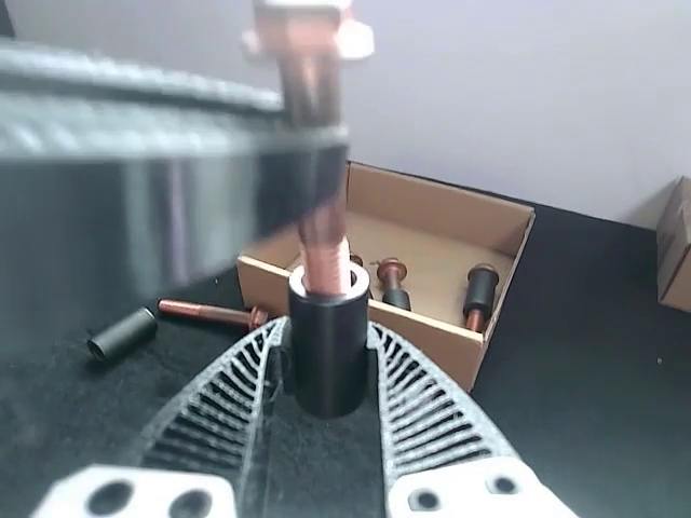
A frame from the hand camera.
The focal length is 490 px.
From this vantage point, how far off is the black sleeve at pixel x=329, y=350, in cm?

approx. 10.4cm

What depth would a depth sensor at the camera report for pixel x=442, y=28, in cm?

approx. 40.6cm

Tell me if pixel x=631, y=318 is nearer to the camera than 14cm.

no

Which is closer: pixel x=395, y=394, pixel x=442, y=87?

pixel x=395, y=394

